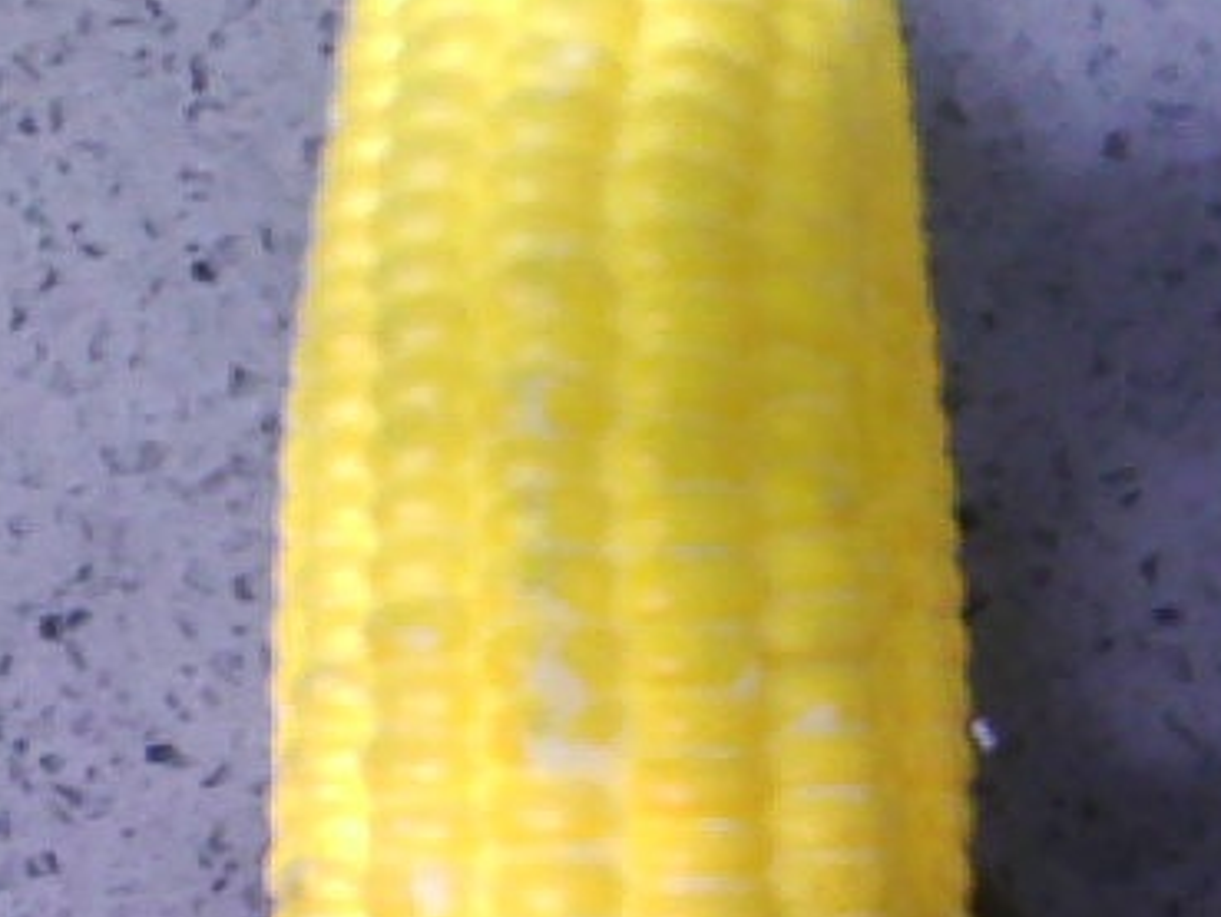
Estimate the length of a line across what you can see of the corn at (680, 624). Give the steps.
Physical span ~ 4.1 cm
Opposite edges: (275, 636), (957, 617)
Span in pixels = sqrt((957 - 275)**2 + (636 - 617)**2) = 682 px
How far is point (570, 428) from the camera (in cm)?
8.9
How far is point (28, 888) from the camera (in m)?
0.132
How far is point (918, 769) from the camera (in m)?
0.093
